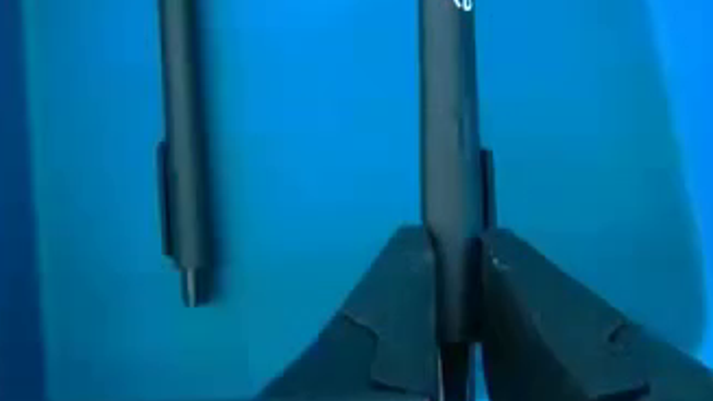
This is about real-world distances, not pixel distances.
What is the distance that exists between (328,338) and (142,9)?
0.468 feet

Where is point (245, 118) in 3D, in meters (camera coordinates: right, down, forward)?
(-0.028, -0.021, 0.182)

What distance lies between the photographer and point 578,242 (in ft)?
0.546

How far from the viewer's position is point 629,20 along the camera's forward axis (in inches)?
6.54

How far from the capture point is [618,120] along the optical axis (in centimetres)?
16.6

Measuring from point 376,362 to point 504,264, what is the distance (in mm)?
31

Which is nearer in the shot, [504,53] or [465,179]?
[465,179]

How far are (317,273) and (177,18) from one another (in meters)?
0.075

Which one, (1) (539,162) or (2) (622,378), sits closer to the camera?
(2) (622,378)

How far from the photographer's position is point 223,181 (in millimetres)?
182

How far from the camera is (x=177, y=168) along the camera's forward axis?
180mm

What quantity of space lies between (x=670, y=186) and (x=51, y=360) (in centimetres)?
15.7

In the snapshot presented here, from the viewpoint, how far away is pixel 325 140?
17.9 cm

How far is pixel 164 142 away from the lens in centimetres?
18.3

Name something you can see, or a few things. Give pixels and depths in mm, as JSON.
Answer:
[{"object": "blue bin", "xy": [301, 33], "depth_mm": 182}, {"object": "black pen", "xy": [441, 9], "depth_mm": 107}]

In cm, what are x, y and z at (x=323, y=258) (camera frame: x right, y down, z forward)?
(-0.8, 1.4, 17.7)

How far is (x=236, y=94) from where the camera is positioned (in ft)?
0.602

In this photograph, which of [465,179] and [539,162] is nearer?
[465,179]
